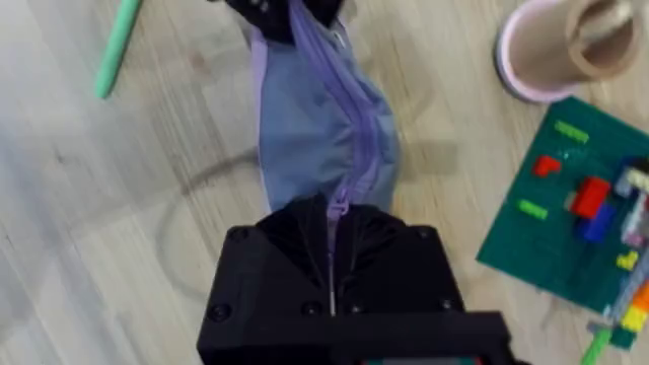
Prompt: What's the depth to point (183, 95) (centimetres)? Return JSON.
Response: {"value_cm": 28.7}

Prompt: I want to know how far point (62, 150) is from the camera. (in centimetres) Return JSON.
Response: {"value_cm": 28.5}

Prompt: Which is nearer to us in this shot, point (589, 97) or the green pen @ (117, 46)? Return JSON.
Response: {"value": "green pen @ (117, 46)"}

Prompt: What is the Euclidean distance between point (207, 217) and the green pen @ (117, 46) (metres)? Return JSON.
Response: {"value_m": 0.144}

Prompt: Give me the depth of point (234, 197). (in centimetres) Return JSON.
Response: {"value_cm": 30.2}

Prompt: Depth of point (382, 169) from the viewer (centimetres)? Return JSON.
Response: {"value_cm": 22.3}

